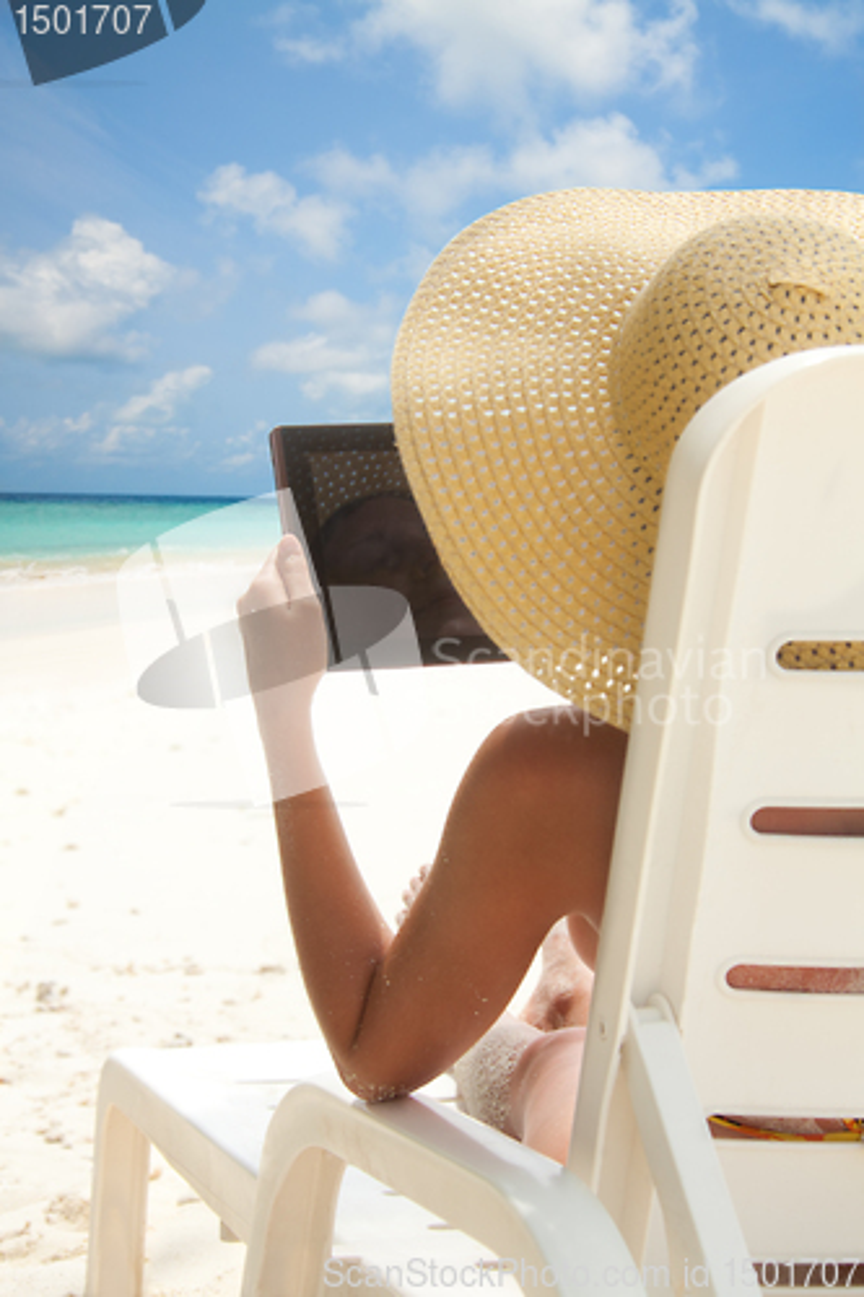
[INFO] the point at [450, 475] distance from the tablet computer at pixel [369, 546]: 0.287 metres
[INFO] the point at [730, 761] → the point at [813, 307] length: 0.216 metres
[INFO] depth reading for the tablet computer: 1.120 metres
[INFO] more distant: the point at [450, 475] or the point at [696, 670]: the point at [450, 475]
